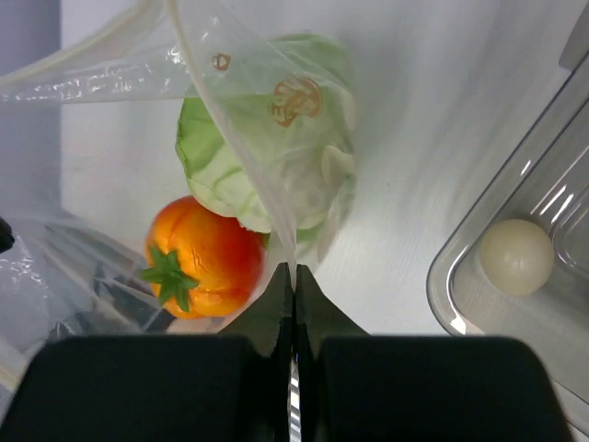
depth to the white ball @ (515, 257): 25 cm
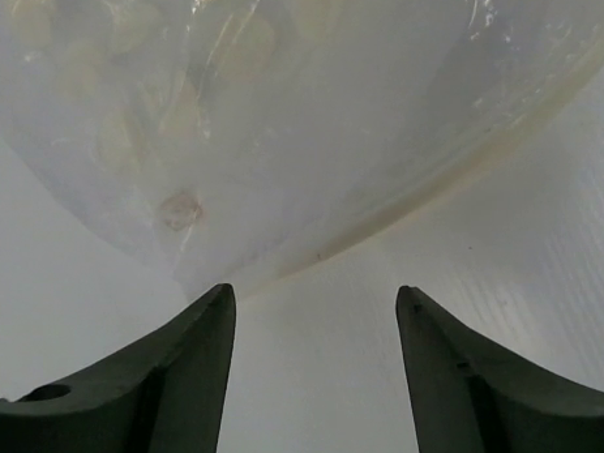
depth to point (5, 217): 34 cm
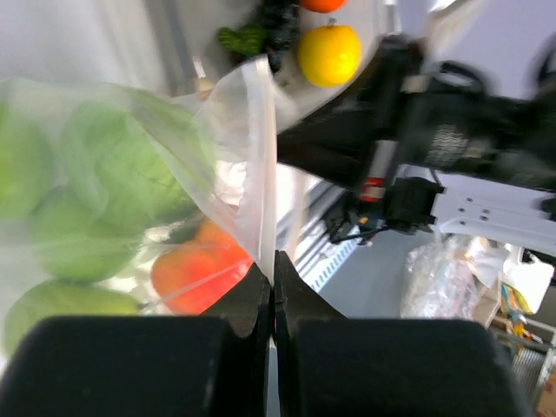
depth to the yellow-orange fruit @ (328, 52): 42 cm
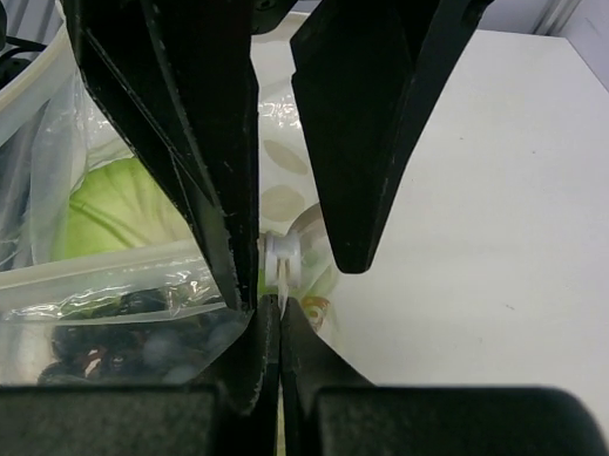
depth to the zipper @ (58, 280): 13 cm
